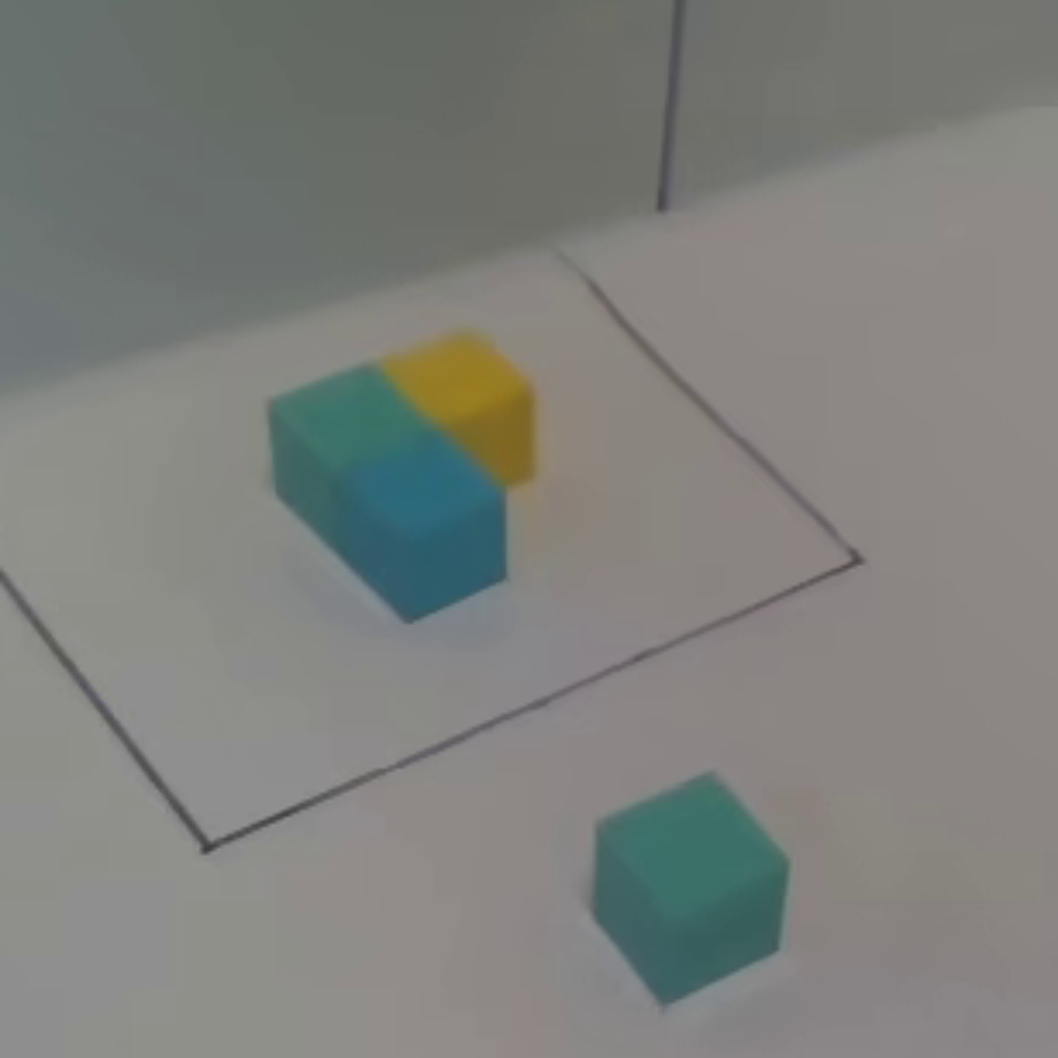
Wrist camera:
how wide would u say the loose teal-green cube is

0.052 meters.

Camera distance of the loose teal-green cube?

0.527 meters.

